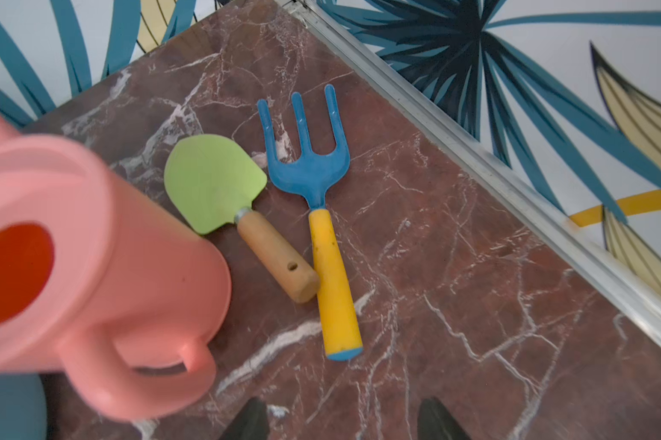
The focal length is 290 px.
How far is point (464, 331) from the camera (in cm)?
20.7
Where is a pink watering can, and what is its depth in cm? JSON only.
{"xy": [81, 286], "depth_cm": 10.8}
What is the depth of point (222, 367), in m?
0.209
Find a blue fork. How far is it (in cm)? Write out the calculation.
Pixel: (304, 177)
Opposite edges: (293, 93), (352, 357)
Size in the image = √((352 − 293)² + (357 − 93)²) = 271 px
Real size ≈ 21.2 cm
Distance = focal length × real size / size in the image = 290 × 21.2 / 271 = 22.7 cm
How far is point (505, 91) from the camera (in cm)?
25.3
